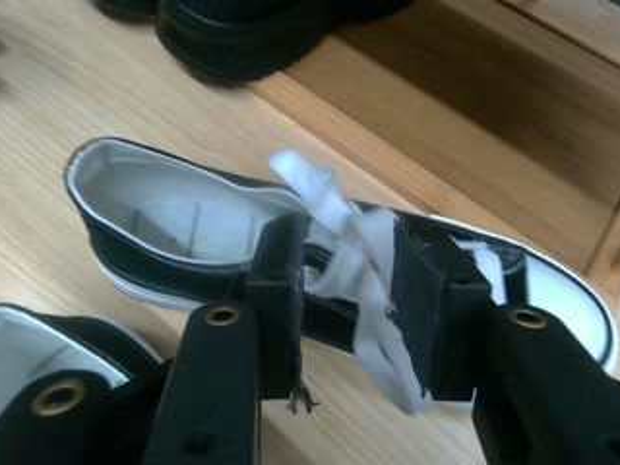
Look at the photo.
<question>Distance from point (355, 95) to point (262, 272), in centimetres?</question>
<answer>23.3 cm</answer>
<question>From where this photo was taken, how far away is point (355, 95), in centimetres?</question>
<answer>28.5 cm</answer>
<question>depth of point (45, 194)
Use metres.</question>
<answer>0.235 m</answer>
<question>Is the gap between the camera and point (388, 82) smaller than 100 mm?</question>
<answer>no</answer>
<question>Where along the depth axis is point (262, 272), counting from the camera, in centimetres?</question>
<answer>7.9 cm</answer>
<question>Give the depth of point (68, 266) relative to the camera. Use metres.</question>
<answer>0.218 m</answer>
